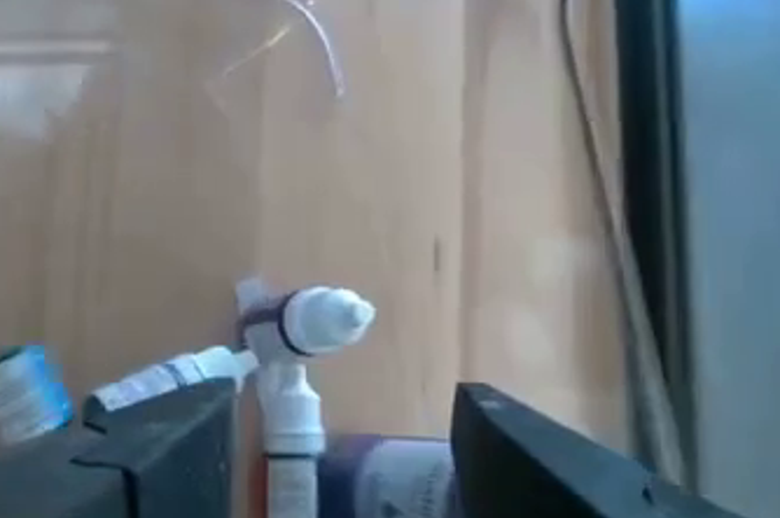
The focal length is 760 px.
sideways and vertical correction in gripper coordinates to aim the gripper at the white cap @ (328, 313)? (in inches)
The in-plane displacement from the gripper axis to the white cap @ (328, 313) amounts to 0.1 inches right and 1.1 inches down.
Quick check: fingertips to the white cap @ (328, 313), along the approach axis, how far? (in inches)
The axial distance from the jaws to the white cap @ (328, 313) is 4.0 inches.
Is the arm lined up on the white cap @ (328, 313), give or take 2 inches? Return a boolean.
true
